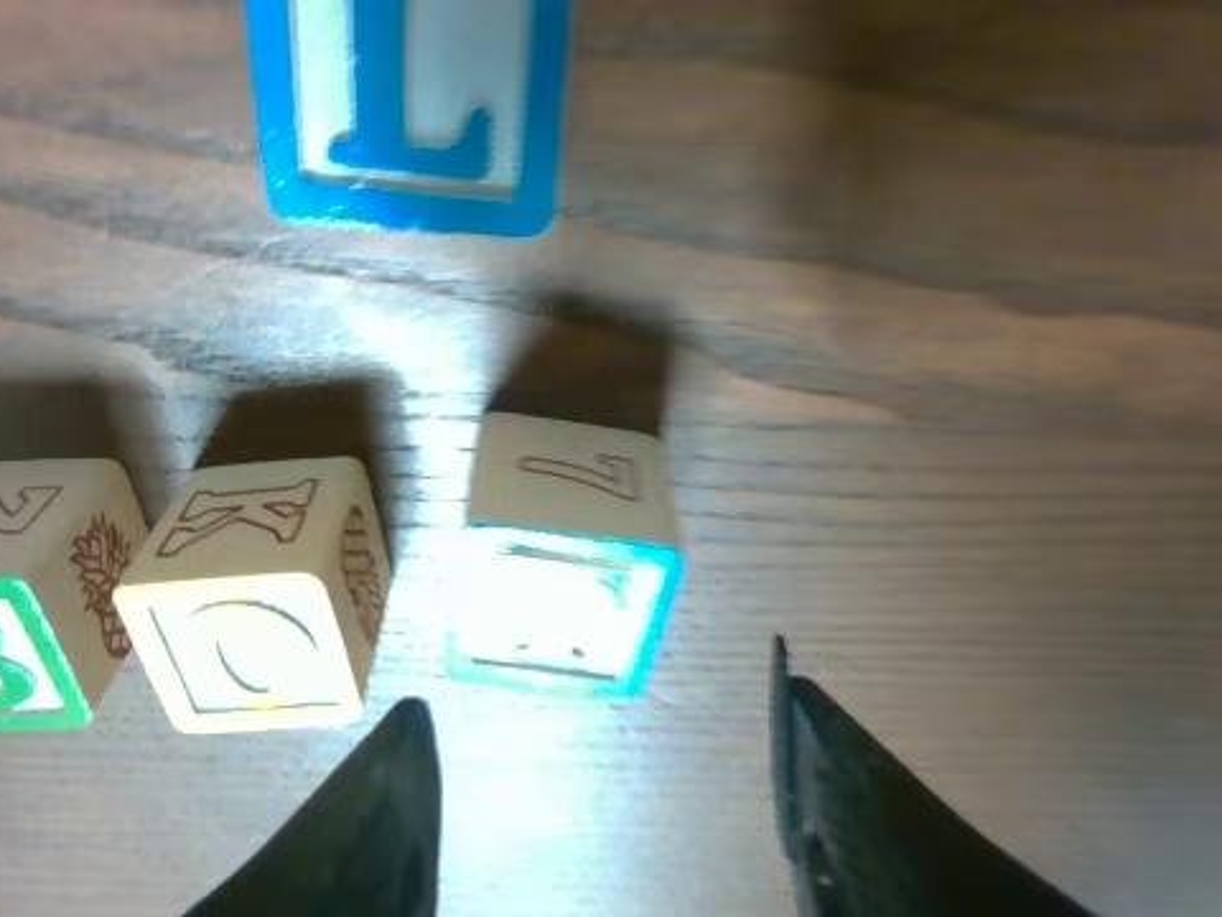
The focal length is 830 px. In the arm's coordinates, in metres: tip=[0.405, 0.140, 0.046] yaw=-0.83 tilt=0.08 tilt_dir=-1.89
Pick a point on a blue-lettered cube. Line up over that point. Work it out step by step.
Blue-lettered cube: at (574, 564)
Going straight down, the gripper lands at: (578, 620)
Error right in the picture ≈ 0.000 m
Error up in the picture ≈ 0.010 m
Picture right, in the arm's axes = (cos(yaw), sin(yaw)) = (cos(-0.83), sin(-0.83)) = (0.675, -0.738)
Picture up, in the arm's axes = (-sin(yaw), cos(yaw)) = (0.738, 0.675)
Move = error right · picture right + error up · picture up = 0.000 · (0.675, -0.738) + 0.010 · (0.738, 0.675) = (0.007, 0.007) m
Goal = tip + move = (0.405, 0.140) + (0.007, 0.007) = (0.412, 0.147) m
Distance to move = √(0.007² + 0.007²) = 0.010 m
Lined up before the move (within 0.02 m)? 0.010 < 0.02, so yes
